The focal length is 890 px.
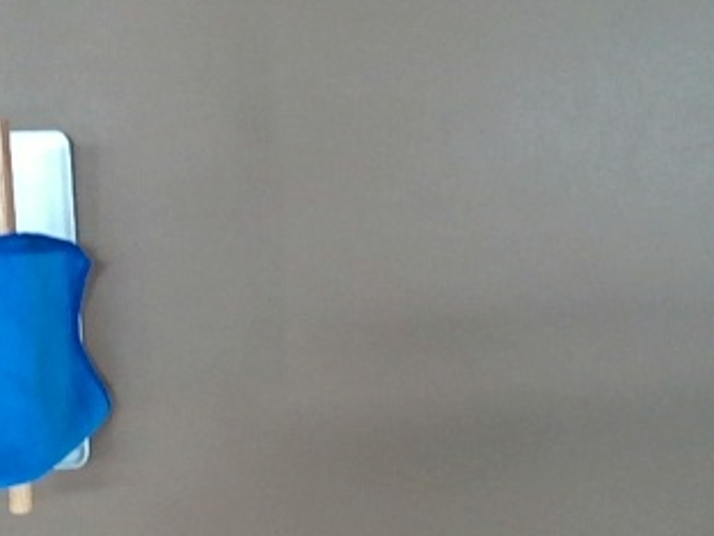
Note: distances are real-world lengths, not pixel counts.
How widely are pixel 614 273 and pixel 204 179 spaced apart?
312 millimetres

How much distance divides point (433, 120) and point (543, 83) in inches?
3.32

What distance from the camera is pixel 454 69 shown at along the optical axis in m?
0.665

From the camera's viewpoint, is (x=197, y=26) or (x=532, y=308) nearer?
(x=197, y=26)

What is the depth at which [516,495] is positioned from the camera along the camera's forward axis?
688 mm

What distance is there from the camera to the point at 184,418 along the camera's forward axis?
640mm

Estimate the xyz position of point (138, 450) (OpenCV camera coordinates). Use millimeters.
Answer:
(-162, 135, 634)

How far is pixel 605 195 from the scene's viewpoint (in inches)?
27.15

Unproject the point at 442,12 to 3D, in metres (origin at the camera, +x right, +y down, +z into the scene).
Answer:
(0.058, -0.180, 0.661)

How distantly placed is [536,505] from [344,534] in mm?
150

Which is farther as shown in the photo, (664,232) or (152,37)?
(664,232)

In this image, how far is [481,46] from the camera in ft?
2.190

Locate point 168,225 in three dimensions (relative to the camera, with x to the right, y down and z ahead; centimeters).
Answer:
(-13.7, -3.0, 63.2)

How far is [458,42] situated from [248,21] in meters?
0.151

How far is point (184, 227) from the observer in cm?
63.4

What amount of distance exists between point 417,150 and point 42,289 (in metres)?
0.286

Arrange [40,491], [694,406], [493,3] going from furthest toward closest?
[694,406]
[493,3]
[40,491]

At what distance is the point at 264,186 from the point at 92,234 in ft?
0.420

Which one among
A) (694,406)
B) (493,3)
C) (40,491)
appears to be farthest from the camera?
(694,406)

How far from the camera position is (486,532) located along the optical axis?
68.5 centimetres

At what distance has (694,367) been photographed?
70.9 centimetres

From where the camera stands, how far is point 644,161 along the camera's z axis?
694mm

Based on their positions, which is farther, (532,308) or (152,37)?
(532,308)
